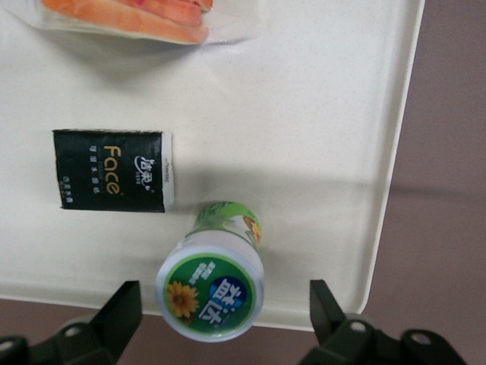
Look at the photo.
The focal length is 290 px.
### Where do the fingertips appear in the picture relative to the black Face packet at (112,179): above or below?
below

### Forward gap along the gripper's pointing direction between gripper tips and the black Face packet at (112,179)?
4.2 cm

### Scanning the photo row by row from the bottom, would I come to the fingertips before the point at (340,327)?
no

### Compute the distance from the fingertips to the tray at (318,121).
12.3 cm

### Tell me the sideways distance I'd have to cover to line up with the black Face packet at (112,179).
7.8 cm left

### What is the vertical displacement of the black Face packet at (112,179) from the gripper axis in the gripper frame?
5.0 cm up

